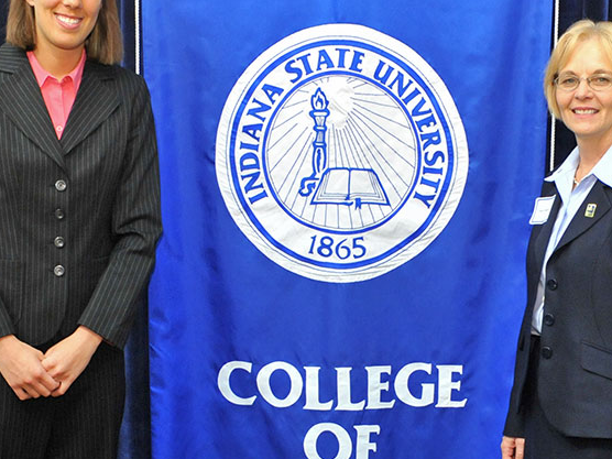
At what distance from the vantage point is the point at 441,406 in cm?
219

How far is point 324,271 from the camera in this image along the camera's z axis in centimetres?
216

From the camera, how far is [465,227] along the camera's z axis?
7.02 ft

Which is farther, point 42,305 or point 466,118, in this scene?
point 466,118

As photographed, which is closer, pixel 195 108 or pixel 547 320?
pixel 547 320

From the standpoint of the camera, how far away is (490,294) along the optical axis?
216 cm

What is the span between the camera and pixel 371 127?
6.97 feet

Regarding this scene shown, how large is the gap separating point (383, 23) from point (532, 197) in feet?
2.03

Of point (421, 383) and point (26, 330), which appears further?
point (421, 383)

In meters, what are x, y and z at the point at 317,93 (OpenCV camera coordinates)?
(0.03, -0.37, 2.12)

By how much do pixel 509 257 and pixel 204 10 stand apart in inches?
41.7

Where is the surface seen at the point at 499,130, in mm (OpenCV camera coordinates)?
(524, -269, 2119)

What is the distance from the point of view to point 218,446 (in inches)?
87.4

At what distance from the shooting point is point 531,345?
168 cm

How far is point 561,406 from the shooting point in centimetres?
154

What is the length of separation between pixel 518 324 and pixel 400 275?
0.35 metres

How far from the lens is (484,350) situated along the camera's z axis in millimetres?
2170

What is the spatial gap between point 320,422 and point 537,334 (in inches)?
29.6

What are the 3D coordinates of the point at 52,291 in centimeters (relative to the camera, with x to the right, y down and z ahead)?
(-52, 13, 165)

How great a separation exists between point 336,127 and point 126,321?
0.79 meters

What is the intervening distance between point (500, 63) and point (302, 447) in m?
1.18
